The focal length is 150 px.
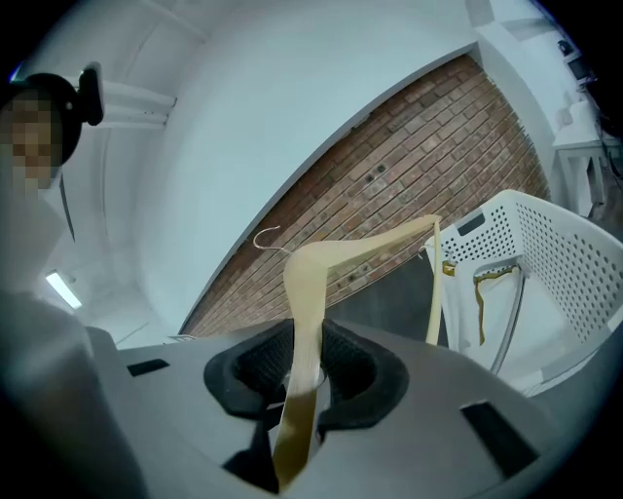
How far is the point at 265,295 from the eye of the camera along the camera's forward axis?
104.2 cm

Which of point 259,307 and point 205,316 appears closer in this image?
point 259,307

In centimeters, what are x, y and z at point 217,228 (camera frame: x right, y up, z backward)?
(-56.5, 11.6, -82.4)

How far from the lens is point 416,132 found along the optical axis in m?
0.491

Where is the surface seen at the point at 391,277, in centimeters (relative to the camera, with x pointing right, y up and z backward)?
(41.5, -15.0, -66.9)

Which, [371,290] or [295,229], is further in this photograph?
[295,229]

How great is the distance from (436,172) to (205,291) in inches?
73.75

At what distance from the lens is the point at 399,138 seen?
52.9 centimetres

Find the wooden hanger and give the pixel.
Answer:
[321,264]

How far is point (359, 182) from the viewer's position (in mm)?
649

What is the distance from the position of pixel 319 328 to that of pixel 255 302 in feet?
3.754

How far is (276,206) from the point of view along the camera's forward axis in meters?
0.809

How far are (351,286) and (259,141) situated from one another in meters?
0.899

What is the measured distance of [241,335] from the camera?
7.2cm

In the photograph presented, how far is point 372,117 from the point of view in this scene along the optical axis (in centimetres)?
53.2

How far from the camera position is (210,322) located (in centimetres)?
150.0

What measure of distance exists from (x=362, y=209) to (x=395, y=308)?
1.532 feet

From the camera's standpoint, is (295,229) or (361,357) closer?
(361,357)
